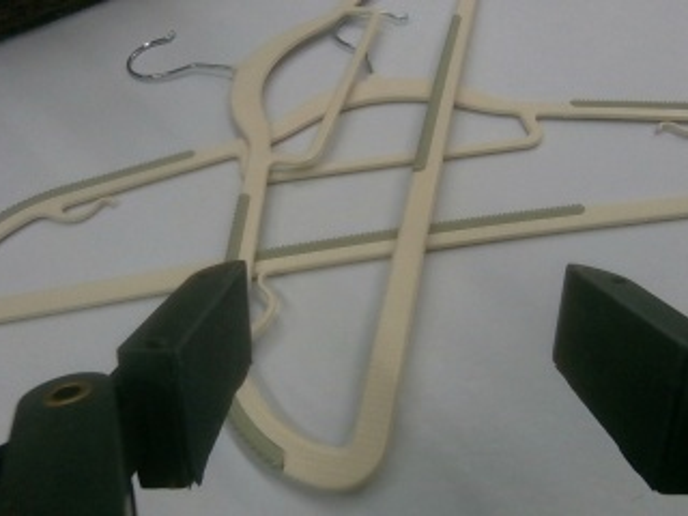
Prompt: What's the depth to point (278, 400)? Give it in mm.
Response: roughly 166 millimeters

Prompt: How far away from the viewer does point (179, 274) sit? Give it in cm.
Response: roughly 19.9 centimeters

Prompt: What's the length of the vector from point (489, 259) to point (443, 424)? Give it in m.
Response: roughly 0.074 meters

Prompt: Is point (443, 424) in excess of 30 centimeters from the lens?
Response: no

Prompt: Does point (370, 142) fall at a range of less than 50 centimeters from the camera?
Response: yes

